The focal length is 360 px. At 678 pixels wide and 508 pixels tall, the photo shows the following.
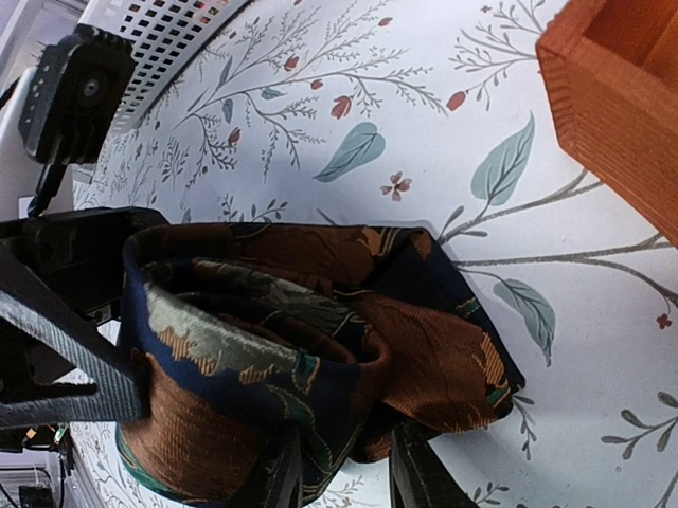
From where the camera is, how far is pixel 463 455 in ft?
0.30

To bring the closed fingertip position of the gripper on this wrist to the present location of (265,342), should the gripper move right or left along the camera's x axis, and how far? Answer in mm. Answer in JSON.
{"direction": "left", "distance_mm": 17}

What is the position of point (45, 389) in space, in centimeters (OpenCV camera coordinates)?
(-9.4, 4.4, 8.2)

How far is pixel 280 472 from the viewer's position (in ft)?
0.23

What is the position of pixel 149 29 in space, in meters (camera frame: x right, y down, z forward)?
(-0.140, -0.163, 0.205)

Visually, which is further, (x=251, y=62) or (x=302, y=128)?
(x=251, y=62)

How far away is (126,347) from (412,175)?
105 millimetres

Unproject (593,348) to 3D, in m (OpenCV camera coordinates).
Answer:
(0.067, 0.026, 0.078)

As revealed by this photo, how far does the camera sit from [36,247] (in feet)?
0.34

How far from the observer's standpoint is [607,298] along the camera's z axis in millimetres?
78

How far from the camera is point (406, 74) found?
129mm

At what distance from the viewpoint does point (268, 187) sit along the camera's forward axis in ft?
0.55

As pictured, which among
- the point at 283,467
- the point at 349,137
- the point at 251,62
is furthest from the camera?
the point at 251,62

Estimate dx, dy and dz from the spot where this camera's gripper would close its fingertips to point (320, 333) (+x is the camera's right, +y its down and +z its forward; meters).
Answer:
(-0.007, -0.030, 0.002)

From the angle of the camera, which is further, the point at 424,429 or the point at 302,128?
the point at 302,128

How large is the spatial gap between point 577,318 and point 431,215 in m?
0.06

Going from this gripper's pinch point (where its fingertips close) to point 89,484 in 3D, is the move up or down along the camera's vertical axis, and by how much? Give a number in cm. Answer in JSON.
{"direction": "down", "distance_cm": 24.0}

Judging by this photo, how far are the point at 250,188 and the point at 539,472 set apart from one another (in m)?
0.17

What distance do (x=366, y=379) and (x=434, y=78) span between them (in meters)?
0.11

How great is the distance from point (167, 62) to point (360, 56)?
0.20 meters

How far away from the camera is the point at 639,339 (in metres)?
0.07

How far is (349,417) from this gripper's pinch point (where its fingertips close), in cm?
1.6

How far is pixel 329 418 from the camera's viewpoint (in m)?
0.08

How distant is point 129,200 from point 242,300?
0.27 meters

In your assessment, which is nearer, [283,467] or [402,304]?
[283,467]

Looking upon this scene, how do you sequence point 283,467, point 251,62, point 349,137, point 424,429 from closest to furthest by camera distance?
point 283,467 → point 424,429 → point 349,137 → point 251,62

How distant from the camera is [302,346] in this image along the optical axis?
9.4cm
